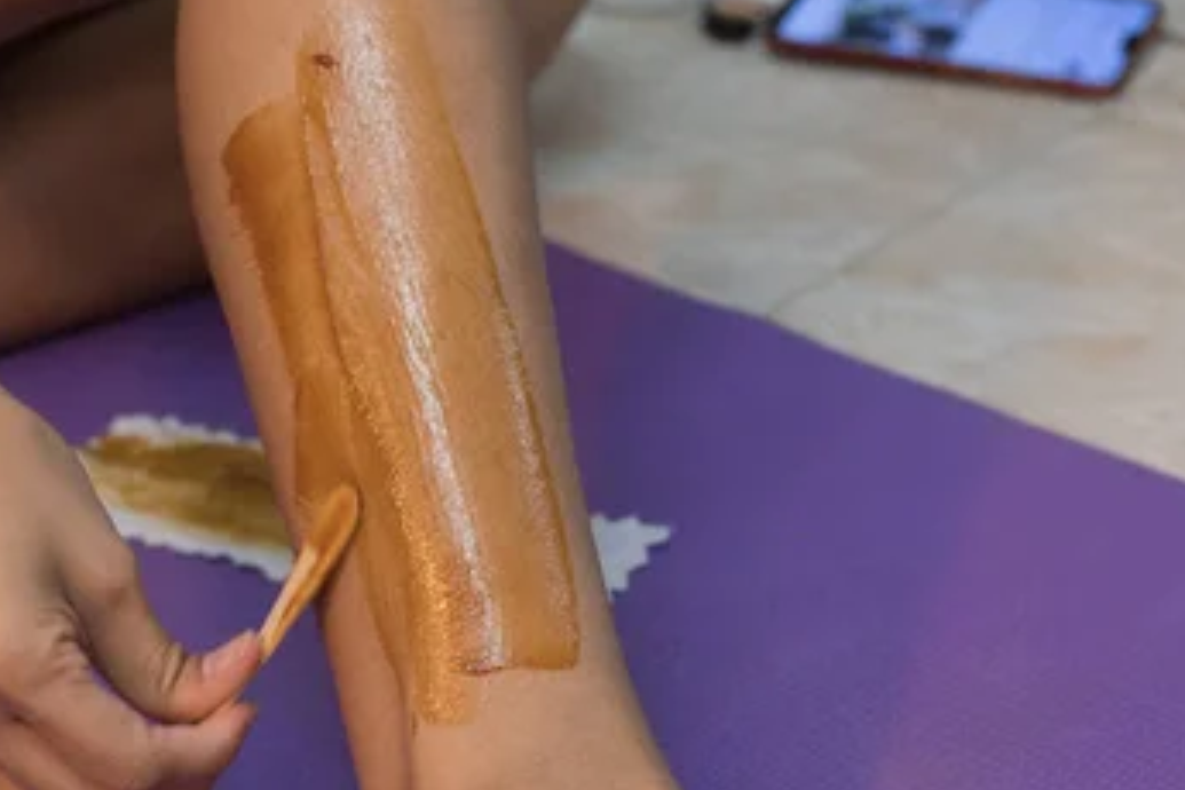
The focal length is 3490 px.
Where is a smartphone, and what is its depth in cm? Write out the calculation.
Position in the image: (966, 25)
Edge pixels: (784, 8), (1148, 42)
Span in the image = sqrt((1148 - 784)**2 + (42 - 8)**2) = 366 px
Real span ~ 14.5 cm
Distance from the camera = focal length * real span / span in the image = 3490 * 14.5 / 366 = 138.3 cm
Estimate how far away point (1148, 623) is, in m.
0.993
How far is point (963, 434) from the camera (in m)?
1.093
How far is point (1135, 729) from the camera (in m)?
0.952
